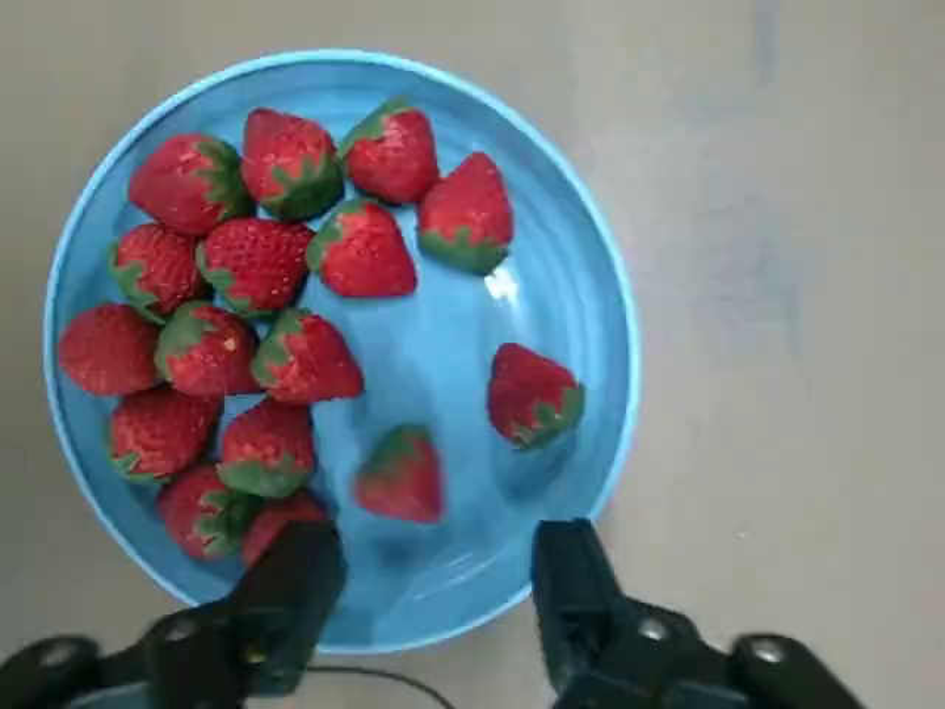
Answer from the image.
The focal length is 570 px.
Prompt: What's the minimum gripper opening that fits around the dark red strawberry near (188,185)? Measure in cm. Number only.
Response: 3.5

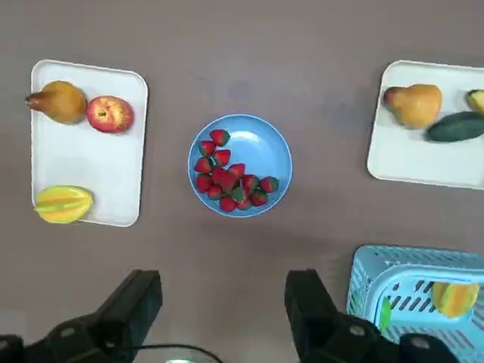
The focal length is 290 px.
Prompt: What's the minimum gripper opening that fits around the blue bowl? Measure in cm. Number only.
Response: 19.9

